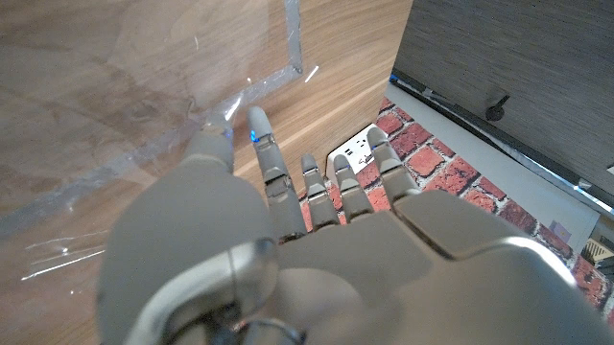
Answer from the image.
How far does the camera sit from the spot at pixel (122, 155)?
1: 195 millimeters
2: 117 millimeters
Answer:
1
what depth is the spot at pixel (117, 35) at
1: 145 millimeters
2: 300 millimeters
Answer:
1
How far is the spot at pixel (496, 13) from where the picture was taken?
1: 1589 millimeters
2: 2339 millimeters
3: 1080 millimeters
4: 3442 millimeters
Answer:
3
